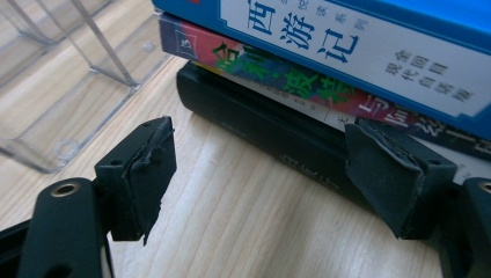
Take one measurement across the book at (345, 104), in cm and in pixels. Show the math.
True size ≈ 14.1 cm
Endpoints: (161, 31), (484, 159)
Size in the image = √((484 − 161)² + (159 − 31)²) = 347 px
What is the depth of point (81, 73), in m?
0.202
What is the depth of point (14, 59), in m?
0.215
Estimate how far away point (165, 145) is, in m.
0.092
